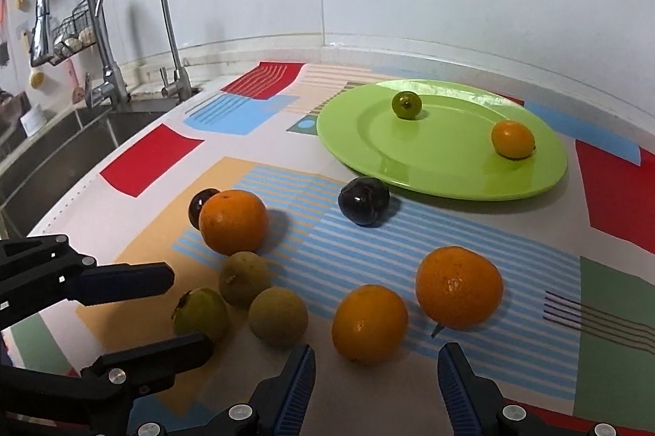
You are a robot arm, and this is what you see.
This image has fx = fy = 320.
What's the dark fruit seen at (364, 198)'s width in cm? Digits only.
3.0
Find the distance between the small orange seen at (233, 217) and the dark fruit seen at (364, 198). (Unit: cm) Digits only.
7.4
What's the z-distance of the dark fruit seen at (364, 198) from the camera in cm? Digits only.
18.2
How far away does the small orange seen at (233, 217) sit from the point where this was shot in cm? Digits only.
16.0
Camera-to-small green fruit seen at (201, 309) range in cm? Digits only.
13.0
